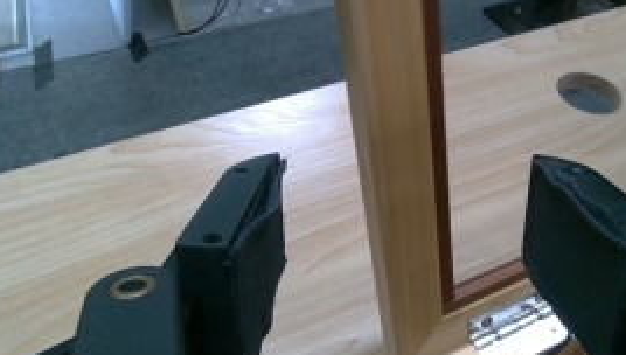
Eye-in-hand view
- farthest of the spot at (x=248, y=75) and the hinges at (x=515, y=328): The spot at (x=248, y=75).
